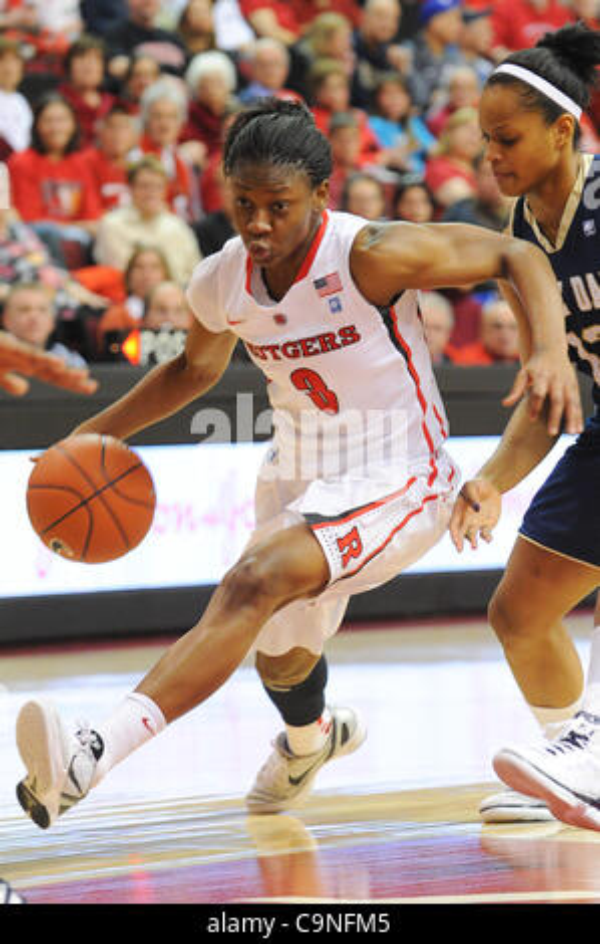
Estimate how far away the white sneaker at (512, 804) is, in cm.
863.3
